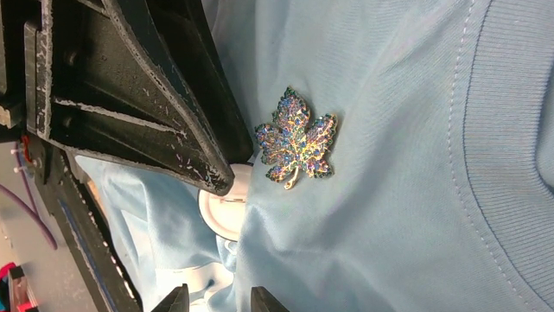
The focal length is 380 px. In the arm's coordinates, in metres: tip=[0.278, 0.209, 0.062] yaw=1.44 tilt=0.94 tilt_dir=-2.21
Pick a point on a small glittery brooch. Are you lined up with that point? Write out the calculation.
Small glittery brooch: pixel (293, 147)
Going straight down, the gripper lands at: (279, 263)
Gap right in the picture ≈ -0.003 m
Gap up in the picture ≈ 0.051 m
Picture right, in the arm's axes = (cos(yaw), sin(yaw)) = (cos(1.44), sin(1.44)) = (0.130, 0.991)
Picture up, in the arm's axes = (-sin(yaw), cos(yaw)) = (-0.991, 0.130)
Move = gap right · picture right + gap up · picture up = -0.003 · (0.130, 0.991) + 0.051 · (-0.991, 0.130) = (-0.051, 0.004) m
Target = tip + move = (0.278, 0.209) + (-0.051, 0.004) = (0.227, 0.213) m
Length of the move = √((-0.051)² + 0.004²) = 0.051 m
Lined up (within 0.02 m)? 0.051 ≥ 0.02, so no
